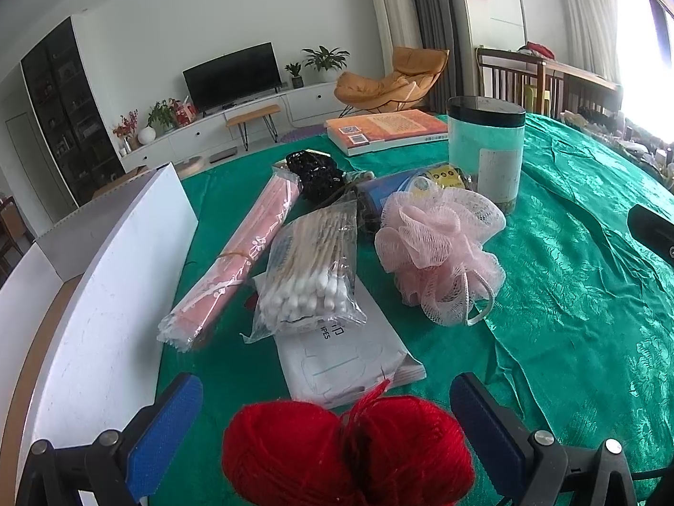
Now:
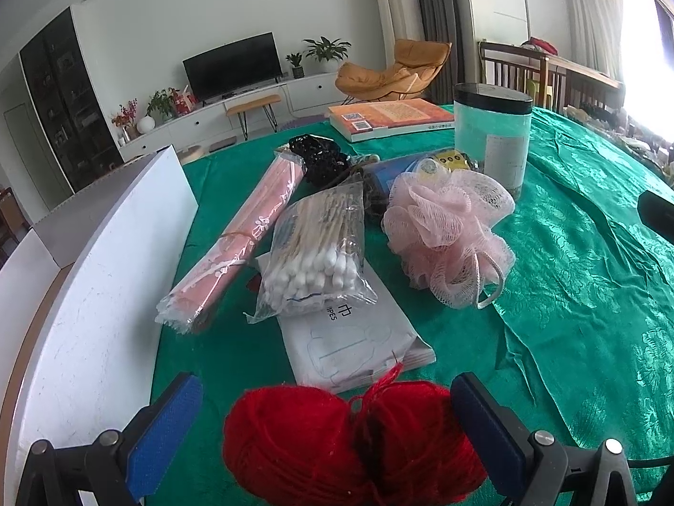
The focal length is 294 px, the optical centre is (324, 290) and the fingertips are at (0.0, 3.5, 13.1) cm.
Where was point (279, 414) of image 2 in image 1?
[274, 427]
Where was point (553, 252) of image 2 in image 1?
[546, 265]
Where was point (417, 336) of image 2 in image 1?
[408, 353]
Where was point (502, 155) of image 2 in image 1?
[496, 169]
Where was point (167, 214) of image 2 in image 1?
[167, 233]
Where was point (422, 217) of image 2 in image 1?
[412, 239]
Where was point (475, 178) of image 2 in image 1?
[466, 196]
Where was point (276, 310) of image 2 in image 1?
[271, 331]
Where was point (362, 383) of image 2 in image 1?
[353, 399]
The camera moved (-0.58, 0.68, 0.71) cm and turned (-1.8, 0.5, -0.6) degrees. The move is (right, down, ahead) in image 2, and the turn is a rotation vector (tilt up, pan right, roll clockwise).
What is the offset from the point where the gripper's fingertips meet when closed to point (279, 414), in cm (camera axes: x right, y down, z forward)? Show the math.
Match in image 1: (274, 427)
Lens distortion: too large to triangulate
Estimated depth ≈ 10.4 cm
Right of the camera ≈ -1.7 cm
Down from the camera ≈ 4.7 cm
From the fingertips = (right, down, depth) − fingertips = (-1.7, 4.7, 10.4) − (0.0, 3.5, 13.1) = (-1.7, 1.2, -2.7) cm
Would closing now pinch that exact spot? maybe
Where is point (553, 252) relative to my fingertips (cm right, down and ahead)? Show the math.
Match in image 1: (546, 265)
Lens distortion: too large to triangulate
Estimated depth ≈ 20.0 cm
Right of the camera ≈ 20.3 cm
Down from the camera ≈ -3.3 cm
From the fingertips = (right, down, depth) − fingertips = (20.3, -3.3, 20.0) − (0.0, 3.5, 13.1) = (20.3, -6.8, 6.9) cm
Would closing now pinch that exact spot? no
